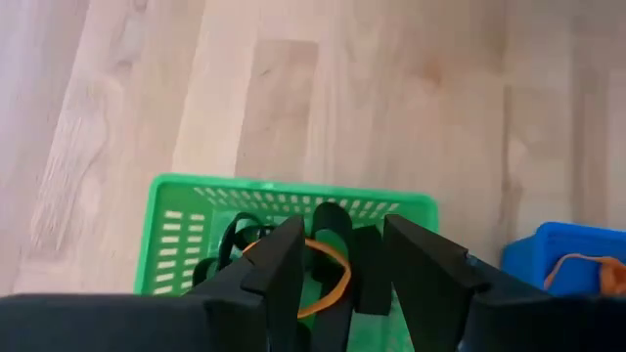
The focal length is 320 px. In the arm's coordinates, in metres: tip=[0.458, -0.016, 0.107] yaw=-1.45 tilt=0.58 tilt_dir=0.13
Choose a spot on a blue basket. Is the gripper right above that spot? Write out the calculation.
Blue basket: pixel (531, 254)
Spot straight below the gripper: (335, 240)
Error right in the picture: about 0.101 m
Error up in the picture: about -0.008 m
Picture right, in the arm's axes = (cos(yaw), sin(yaw)) = (cos(-1.45), sin(-1.45)) = (0.121, -0.993)
Picture up, in the arm's axes = (-sin(yaw), cos(yaw)) = (0.993, 0.121)
Move = error right * picture right + error up * picture up = 0.101 * (0.121, -0.993) + (-0.008) * (0.993, 0.121) = (0.004, -0.101) m
Target = tip + move = (0.458, -0.016) + (0.004, -0.101) = (0.462, -0.117) m
Distance to move = sqrt(0.004^2 + (-0.101)^2) = 0.101 m
Lined up (within 0.02 m)? 0.101 >= 0.02, so no
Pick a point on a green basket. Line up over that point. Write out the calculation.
Green basket: pixel (197, 203)
Spot straight below the gripper: (335, 240)
Error right in the picture: about -0.084 m
Error up in the picture: about 0.023 m
Picture right, in the arm's axes = (cos(yaw), sin(yaw)) = (cos(-1.45), sin(-1.45)) = (0.121, -0.993)
Picture up, in the arm's axes = (-sin(yaw), cos(yaw)) = (0.993, 0.121)
Move = error right * picture right + error up * picture up = -0.084 * (0.121, -0.993) + 0.023 * (0.993, 0.121) = (0.013, 0.086) m
Target = tip + move = (0.458, -0.016) + (0.013, 0.086) = (0.471, 0.070) m
Distance to move = sqrt(0.013^2 + 0.086^2) = 0.087 m
Lined up before moving (within 0.02 m)? 0.087 >= 0.02, so no
